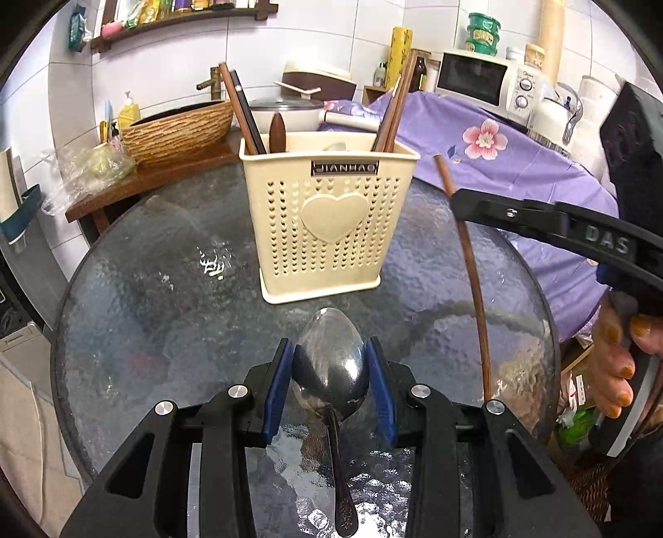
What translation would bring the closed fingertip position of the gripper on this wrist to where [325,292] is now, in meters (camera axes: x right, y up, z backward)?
(-0.006, 0.020, -0.141)

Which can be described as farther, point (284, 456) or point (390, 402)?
point (284, 456)

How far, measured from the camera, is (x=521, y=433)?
4.7 centimetres

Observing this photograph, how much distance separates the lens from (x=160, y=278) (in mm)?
273

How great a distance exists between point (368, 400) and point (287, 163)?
19.5 cm

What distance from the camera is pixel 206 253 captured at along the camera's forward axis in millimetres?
313

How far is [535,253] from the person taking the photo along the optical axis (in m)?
0.52

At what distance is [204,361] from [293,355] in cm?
13.8

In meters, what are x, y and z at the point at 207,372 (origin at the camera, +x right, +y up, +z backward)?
(-0.112, -0.085, -0.199)

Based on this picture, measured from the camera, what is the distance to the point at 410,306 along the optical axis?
0.28m

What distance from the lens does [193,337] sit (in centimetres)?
22.3

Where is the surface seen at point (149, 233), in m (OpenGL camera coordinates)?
(-0.302, 0.075, -0.340)

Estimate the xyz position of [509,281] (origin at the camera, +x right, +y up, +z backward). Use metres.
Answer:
(0.279, -0.005, -0.326)

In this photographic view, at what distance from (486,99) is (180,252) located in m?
1.06

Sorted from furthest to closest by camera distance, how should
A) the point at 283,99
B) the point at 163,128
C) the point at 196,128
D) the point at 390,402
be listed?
1. the point at 283,99
2. the point at 196,128
3. the point at 163,128
4. the point at 390,402

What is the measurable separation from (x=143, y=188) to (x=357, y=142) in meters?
0.62

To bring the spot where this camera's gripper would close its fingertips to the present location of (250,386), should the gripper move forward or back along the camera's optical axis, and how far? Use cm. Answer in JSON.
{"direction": "back", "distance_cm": 4.7}

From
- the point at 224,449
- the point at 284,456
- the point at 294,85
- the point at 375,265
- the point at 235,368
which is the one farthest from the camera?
the point at 294,85

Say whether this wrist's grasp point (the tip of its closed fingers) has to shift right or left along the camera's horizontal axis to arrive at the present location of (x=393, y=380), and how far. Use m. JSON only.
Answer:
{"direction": "right", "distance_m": 0.022}

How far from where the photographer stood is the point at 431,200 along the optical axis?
1.588 feet

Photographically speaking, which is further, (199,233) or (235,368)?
(199,233)

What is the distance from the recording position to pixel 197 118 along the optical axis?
1.685 feet

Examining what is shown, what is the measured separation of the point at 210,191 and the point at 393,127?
1.264 ft

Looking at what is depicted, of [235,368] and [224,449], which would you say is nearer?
[224,449]

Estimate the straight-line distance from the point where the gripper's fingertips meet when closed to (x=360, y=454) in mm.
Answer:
108

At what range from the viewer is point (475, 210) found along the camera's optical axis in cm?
11.9

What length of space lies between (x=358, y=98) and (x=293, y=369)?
1.39 metres
